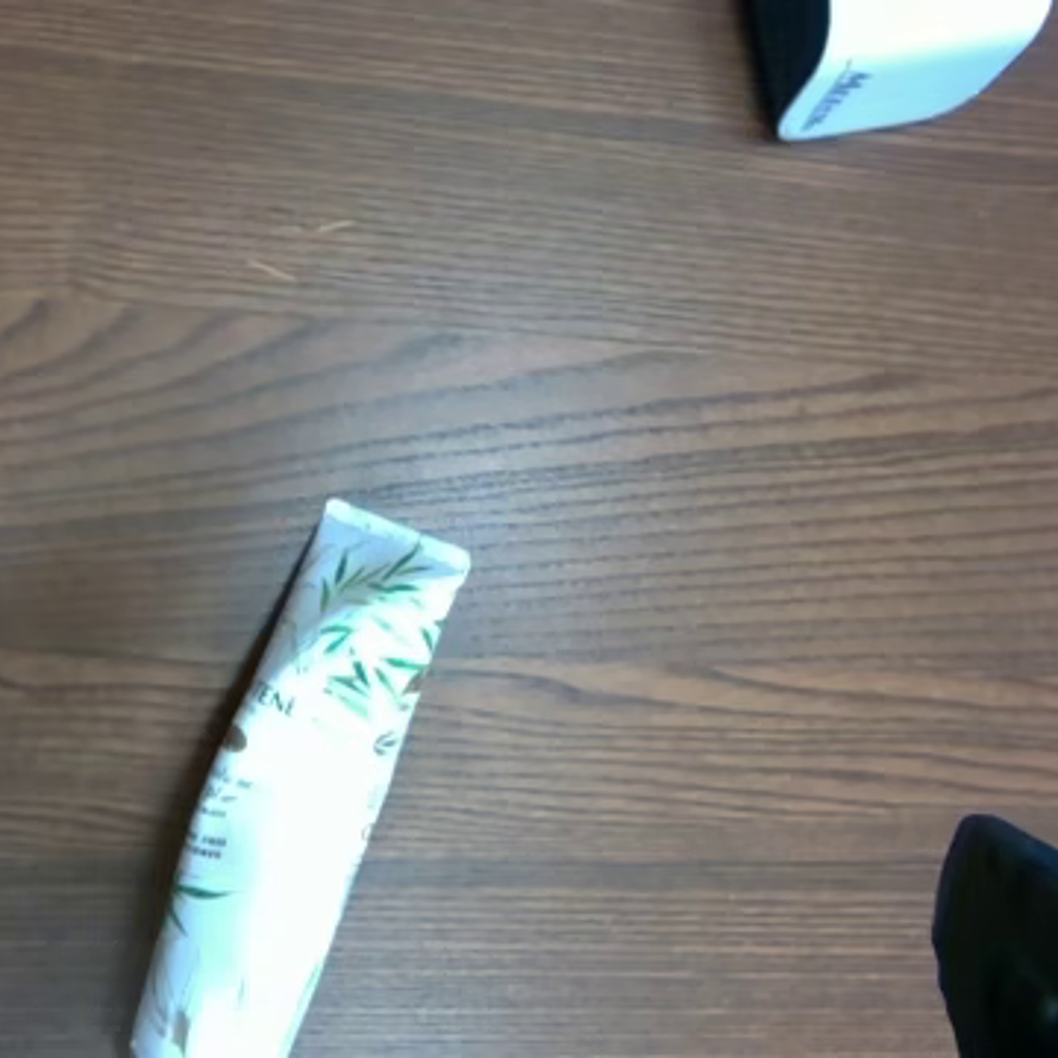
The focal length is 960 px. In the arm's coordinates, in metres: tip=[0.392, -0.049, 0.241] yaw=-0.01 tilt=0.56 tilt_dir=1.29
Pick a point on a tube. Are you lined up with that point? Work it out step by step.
Tube: at (301, 780)
Going straight down, the gripper lands at: (307, 692)
Gap right in the picture ≈ -0.002 m
Gap up in the picture ≈ -0.026 m
Picture right, in the arm's axes = (cos(yaw), sin(yaw)) = (cos(-0.01), sin(-0.01)) = (1.000, -0.010)
Picture up, in the arm's axes = (-sin(yaw), cos(yaw)) = (0.010, 1.000)
Move = gap right × picture right + gap up × picture up = -0.002 × (1.000, -0.010) + (-0.026) × (0.010, 1.000) = (-0.002, -0.026) m
Goal = tip + move = (0.392, -0.049) + (-0.002, -0.026) = (0.390, -0.075) m
Length of the move = √((-0.002)² + (-0.026)²) = 0.026 m
Lined up (within 0.02 m)? 0.026 ≥ 0.02, so no
